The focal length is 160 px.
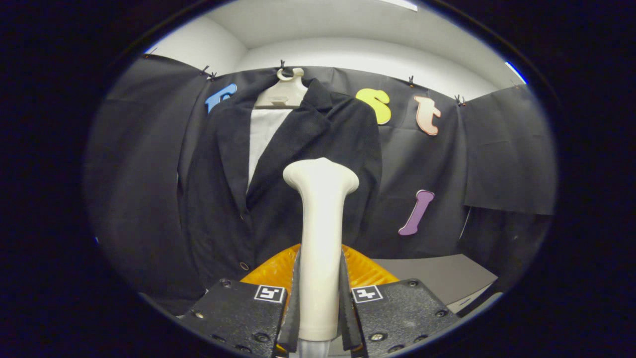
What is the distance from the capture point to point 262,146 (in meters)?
0.275

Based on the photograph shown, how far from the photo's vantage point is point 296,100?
0.299 metres

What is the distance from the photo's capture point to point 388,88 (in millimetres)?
720

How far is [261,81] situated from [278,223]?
375mm

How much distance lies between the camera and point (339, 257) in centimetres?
10.9

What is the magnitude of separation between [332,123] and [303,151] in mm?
84

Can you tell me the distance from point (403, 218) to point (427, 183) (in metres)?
0.254

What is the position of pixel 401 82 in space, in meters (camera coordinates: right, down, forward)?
(0.488, -0.703, 0.713)

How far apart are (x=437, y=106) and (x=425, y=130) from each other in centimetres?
26.5

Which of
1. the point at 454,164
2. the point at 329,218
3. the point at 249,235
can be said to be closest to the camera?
the point at 329,218

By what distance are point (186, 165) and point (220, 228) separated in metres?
0.825

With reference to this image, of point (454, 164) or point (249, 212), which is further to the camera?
point (454, 164)

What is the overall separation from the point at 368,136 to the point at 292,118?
0.484ft

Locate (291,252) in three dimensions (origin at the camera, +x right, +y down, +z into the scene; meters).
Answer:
(-0.026, 0.068, 0.120)

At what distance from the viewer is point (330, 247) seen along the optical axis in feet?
0.366

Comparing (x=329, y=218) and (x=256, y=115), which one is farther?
(x=256, y=115)

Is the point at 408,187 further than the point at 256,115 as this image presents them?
Yes

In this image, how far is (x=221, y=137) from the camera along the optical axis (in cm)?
26.8

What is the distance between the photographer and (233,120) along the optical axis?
10.89 inches

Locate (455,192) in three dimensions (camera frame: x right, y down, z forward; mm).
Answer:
(783, 76, 696)

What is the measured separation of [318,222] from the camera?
124mm

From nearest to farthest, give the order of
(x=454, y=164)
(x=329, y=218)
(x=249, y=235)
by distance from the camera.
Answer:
(x=329, y=218), (x=249, y=235), (x=454, y=164)

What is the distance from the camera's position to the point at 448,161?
707 millimetres
